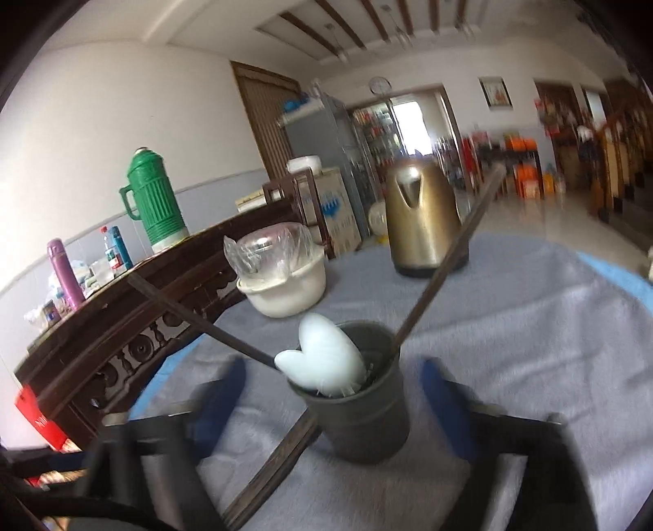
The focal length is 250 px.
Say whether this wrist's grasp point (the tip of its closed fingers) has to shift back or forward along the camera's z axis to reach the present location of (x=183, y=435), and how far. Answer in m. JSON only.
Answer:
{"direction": "back", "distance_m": 0.060}

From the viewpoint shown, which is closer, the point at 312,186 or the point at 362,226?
the point at 312,186

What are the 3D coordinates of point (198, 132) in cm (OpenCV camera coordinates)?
(-107.5, -126.1, 154.5)

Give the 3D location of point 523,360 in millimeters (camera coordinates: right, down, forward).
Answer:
(203, 76, 198)

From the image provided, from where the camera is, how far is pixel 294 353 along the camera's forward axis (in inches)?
5.65

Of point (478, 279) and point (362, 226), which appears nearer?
point (478, 279)

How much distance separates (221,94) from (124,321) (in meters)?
2.44

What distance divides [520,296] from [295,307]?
0.37 metres

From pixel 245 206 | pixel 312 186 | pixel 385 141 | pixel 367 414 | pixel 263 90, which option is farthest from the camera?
pixel 385 141

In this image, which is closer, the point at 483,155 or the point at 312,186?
the point at 312,186

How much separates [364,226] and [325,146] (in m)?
1.04

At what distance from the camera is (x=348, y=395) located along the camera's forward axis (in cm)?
14.0

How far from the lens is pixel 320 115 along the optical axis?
2340 millimetres

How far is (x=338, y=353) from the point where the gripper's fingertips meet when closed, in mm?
12

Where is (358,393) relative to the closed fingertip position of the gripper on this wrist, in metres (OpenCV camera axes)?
(0.016, 0.025, 0.008)

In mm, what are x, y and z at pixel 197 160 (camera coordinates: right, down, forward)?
(-1029, -989, 1569)

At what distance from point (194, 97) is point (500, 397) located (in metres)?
2.52

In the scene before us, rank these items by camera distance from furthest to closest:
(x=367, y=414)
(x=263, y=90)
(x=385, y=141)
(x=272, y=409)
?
(x=385, y=141) → (x=263, y=90) → (x=272, y=409) → (x=367, y=414)

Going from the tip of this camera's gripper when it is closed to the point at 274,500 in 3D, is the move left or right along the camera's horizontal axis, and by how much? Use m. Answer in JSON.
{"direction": "left", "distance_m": 0.050}

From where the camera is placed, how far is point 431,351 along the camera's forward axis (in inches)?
10.57

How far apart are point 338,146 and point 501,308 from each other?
2705mm

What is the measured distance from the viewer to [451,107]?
3009 mm

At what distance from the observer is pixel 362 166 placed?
305.6 cm

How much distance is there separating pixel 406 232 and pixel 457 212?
0.342 ft

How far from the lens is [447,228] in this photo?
0.38m

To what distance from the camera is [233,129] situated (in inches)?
74.60

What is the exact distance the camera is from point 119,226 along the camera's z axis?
1.05 meters
